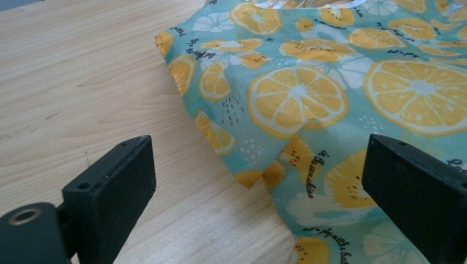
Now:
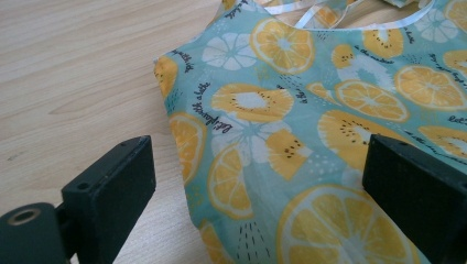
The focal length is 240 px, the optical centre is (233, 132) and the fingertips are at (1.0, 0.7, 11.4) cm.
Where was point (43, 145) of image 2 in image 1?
[72, 108]
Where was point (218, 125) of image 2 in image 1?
[205, 55]
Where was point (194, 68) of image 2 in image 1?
[186, 33]
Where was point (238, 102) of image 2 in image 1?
[220, 46]
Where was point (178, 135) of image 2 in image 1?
[176, 73]
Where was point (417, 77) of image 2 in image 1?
[365, 33]
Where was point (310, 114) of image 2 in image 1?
[274, 45]
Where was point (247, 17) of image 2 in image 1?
[226, 2]
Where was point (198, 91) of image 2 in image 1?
[190, 42]
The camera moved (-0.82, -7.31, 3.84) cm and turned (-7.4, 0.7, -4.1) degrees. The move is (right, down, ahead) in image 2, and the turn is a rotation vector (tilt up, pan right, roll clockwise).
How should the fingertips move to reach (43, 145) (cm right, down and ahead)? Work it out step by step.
In image 1: (72, 108)
Lens distortion: small
Without the rotation = (72, 108) rotated by (7.4, -0.7, 4.1) degrees = (67, 64)
Shift in y = 64 - 145 = -81 px
Pixels from centre = 64 - 132 = -68 px
Depth = (focal length × move down - pixels from centre × move ahead) / shift = (240 × (-7.31) - (-68) × 3.84) / (-81) = (-1754.4 - (-261.12)) / (-81) = -1493.28 / (-81) = 18.4 cm
Right of the camera ≈ -14.8 cm
Down from the camera ≈ 1.1 cm
From the fingertips = (right, down, depth) - fingertips = (-14.8, 1.1, 18.4) - (1.0, 0.7, 11.4) = (-15.8, 0.4, 7.0) cm
Between the fingers? no
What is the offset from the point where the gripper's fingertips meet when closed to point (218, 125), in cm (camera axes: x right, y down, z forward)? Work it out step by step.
In image 1: (205, 55)
Lens distortion: small
Without the rotation = (205, 55) rotated by (7.4, -0.7, 4.1) degrees = (207, 17)
Shift in y = 17 - 125 = -108 px
Pixels from centre = 17 - 132 = -115 px
Depth = (focal length × move down - pixels from centre × move ahead) / shift = (240 × (-7.31) - (-115) × 3.84) / (-108) = (-1754.4 - (-441.6)) / (-108) = -1312.8 / (-108) = 12.2 cm
Right of the camera = (x - centre x) × depth / focal length = (218 - 233) × 12.2 / 240 = -0.8 cm
Down from the camera = (y - centre y) × depth / focal length = (125 - 132) × 12.2 / 240 = -0.4 cm
From the fingertips = (right, down, depth) - fingertips = (-0.8, -0.4, 12.2) - (1.0, 0.7, 11.4) = (-1.8, -1.1, 0.8) cm
Between the fingers? maybe
